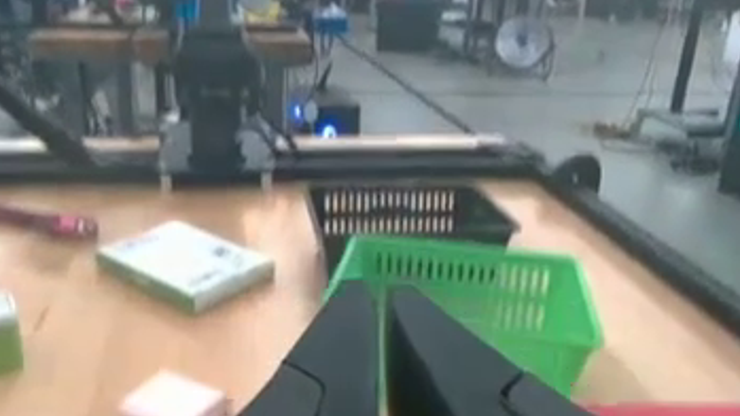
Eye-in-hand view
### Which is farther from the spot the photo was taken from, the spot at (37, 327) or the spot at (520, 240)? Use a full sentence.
Measured from the camera, the farther of the spot at (37, 327) and the spot at (520, 240) is the spot at (520, 240).

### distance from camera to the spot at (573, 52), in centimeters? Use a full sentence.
The distance from the camera to the spot at (573, 52) comes out to 523 centimeters.

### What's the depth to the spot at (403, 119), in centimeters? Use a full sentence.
In camera coordinates, the spot at (403, 119) has a depth of 408 centimeters.

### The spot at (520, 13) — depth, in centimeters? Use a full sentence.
The spot at (520, 13) sits 519 centimeters from the camera.

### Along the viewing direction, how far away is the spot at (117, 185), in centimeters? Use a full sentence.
The depth at the spot at (117, 185) is 72 centimeters.

